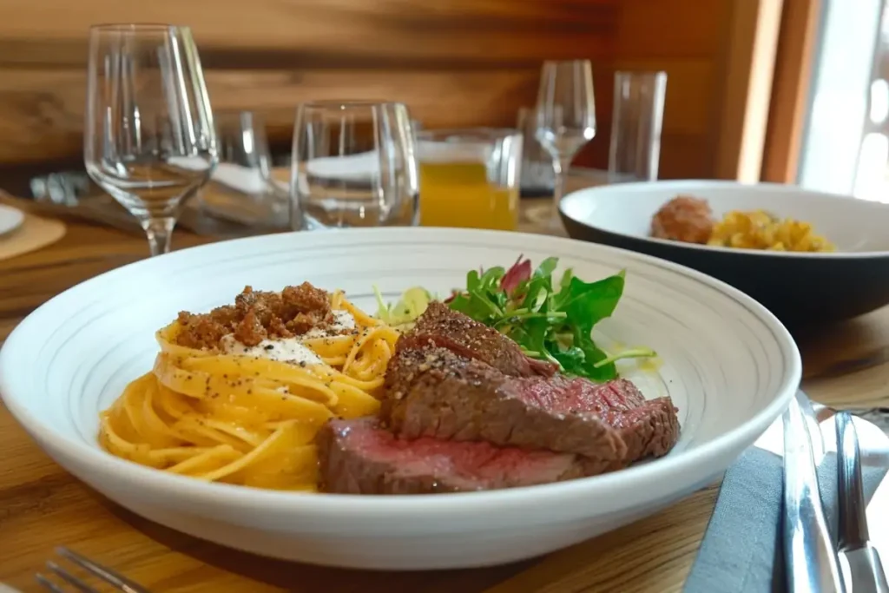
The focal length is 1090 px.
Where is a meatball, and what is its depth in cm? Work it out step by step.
Position in the image: (683, 220)
Opposite edges: (652, 223), (712, 218)
Span in pixels = √((712 - 652)² + (223 - 218)²) = 60 px
Real span ≈ 4.1 cm
Depth = focal length · real span / span in pixels = 1090 · 4.1 / 60 = 74.5 cm
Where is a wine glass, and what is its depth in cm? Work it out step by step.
Position in the image: (148, 121)
Opposite edges: (137, 24), (161, 252)
Span in pixels = √((161 - 137)² + (252 - 24)²) = 229 px
Real span ≈ 13.2 cm
Depth = focal length · real span / span in pixels = 1090 · 13.2 / 229 = 62.8 cm
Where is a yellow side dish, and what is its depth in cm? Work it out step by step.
Position in the image: (767, 233)
Opposite edges: (713, 227), (833, 246)
Span in pixels = √((833 - 713)² + (246 - 227)²) = 121 px
Real span ≈ 7.8 cm
Depth = focal length · real span / span in pixels = 1090 · 7.8 / 121 = 70.3 cm
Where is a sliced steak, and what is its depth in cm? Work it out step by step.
Position in the image: (433, 464)
Opposite edges: (319, 457), (620, 466)
Span in pixels = √((620 - 319)² + (466 - 457)²) = 301 px
Real span ≈ 11.5 cm
Depth = focal length · real span / span in pixels = 1090 · 11.5 / 301 = 41.6 cm
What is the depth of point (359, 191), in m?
0.678
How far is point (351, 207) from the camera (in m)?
0.680
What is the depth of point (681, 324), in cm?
54.7
